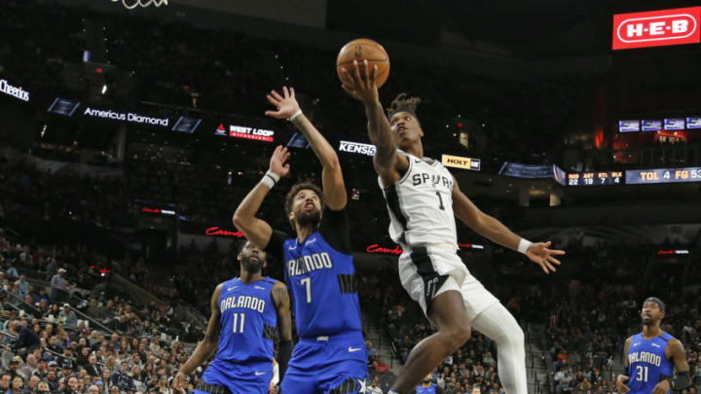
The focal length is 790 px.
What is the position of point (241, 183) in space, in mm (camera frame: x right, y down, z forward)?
(-5750, -722, 41906)

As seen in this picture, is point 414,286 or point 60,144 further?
point 60,144

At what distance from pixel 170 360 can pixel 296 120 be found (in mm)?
15306

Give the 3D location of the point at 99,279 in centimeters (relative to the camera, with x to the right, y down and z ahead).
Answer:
(-834, 275, 2631)

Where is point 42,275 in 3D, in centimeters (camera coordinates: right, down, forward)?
(-888, 227, 2280)

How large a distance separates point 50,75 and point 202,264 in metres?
11.2

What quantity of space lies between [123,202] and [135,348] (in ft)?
50.1

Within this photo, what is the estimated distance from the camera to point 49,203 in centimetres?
3053

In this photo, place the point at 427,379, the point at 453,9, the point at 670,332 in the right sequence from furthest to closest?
the point at 453,9 > the point at 670,332 > the point at 427,379

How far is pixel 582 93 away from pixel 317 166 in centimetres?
1686

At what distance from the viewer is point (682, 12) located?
43000 mm

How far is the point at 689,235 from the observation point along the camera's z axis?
41844mm

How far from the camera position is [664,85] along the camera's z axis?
1905 inches

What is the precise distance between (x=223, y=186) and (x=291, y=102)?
34192mm

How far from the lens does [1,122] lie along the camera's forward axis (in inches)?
1431

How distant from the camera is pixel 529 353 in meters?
31.7

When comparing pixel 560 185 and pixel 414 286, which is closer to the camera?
pixel 414 286

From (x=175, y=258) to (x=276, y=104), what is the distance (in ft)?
101

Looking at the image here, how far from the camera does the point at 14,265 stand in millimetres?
22625

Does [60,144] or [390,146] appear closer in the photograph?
[390,146]

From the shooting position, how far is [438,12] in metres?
50.9

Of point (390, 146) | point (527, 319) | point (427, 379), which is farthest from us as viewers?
point (527, 319)

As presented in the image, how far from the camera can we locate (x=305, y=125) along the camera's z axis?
574 centimetres
